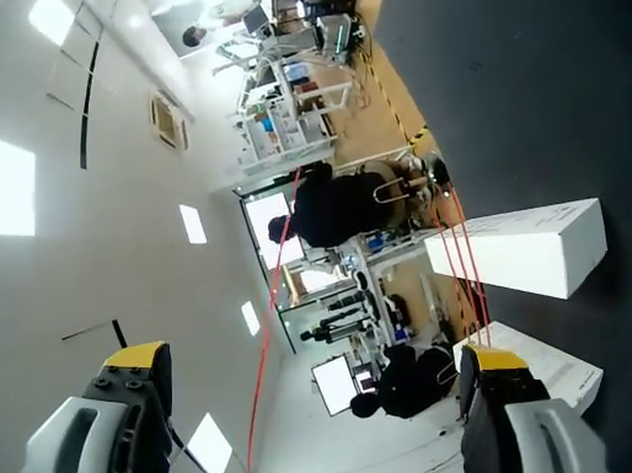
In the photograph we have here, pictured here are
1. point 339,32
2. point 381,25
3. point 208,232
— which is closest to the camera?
point 381,25

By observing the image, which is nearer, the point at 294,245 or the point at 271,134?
the point at 294,245

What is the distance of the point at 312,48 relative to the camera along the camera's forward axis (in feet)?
6.72

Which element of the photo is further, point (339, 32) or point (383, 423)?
point (383, 423)

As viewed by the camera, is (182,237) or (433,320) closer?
(433,320)

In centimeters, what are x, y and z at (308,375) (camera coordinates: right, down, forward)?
(-16.1, 278.6, 467.6)

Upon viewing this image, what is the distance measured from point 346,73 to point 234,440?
4.50m

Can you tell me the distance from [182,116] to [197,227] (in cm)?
227.2

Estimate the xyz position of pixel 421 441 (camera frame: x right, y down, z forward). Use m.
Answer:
(1.148, 2.245, 1.994)

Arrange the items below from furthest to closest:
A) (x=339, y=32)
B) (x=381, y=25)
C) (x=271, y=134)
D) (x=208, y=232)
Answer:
(x=271, y=134) → (x=208, y=232) → (x=339, y=32) → (x=381, y=25)

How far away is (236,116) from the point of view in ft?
14.52

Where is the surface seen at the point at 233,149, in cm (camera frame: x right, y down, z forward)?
(-158.5, -166.7, 458.4)

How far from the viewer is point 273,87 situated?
15.250 feet

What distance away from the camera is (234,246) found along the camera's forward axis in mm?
5206

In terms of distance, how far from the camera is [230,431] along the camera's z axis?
225.2 centimetres

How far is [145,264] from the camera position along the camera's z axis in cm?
215.1

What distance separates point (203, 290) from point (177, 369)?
1.37 metres

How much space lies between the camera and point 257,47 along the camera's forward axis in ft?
7.22

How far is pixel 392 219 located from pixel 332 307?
386.0 centimetres

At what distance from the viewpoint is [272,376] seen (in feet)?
14.77

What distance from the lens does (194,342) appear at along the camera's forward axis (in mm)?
2532

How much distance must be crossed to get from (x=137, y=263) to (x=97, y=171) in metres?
0.95

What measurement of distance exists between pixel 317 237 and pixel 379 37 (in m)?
1.30
